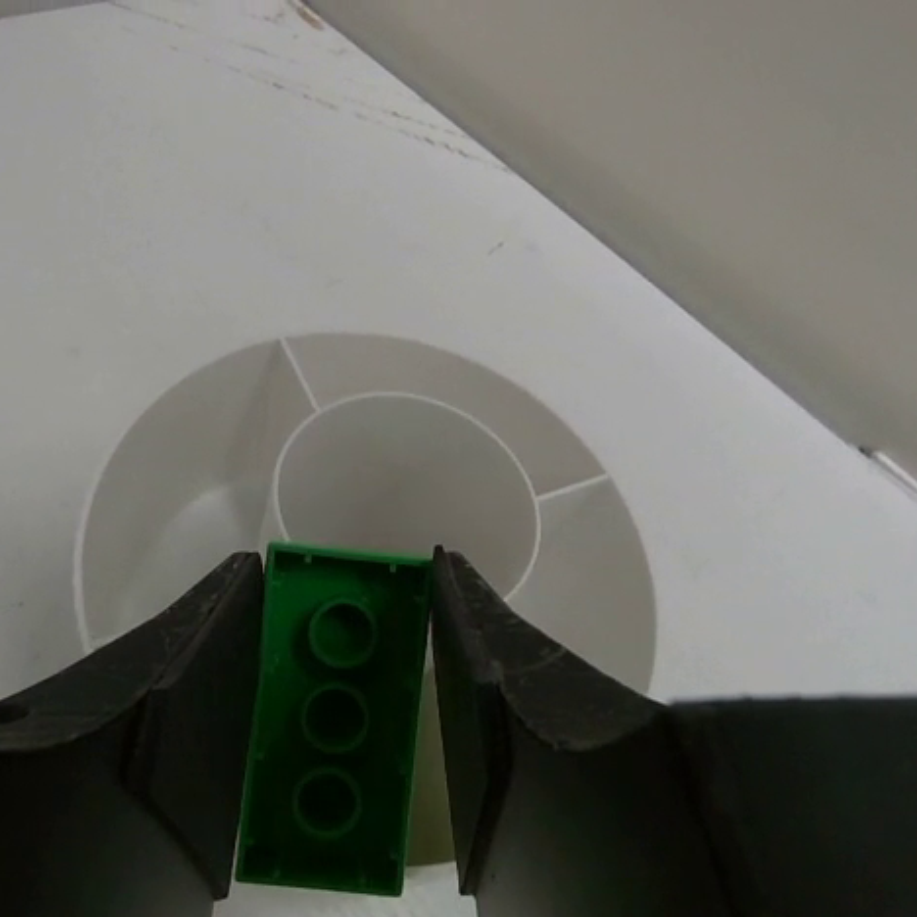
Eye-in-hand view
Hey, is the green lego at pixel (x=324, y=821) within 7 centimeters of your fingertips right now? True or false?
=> true
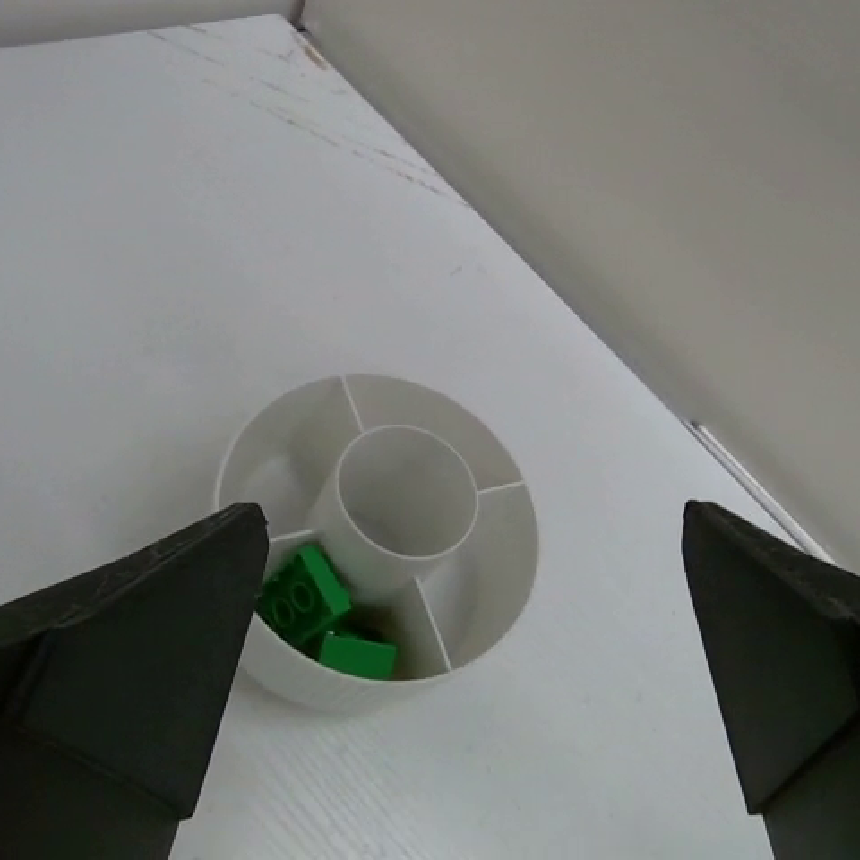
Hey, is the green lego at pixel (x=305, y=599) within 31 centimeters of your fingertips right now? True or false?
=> true
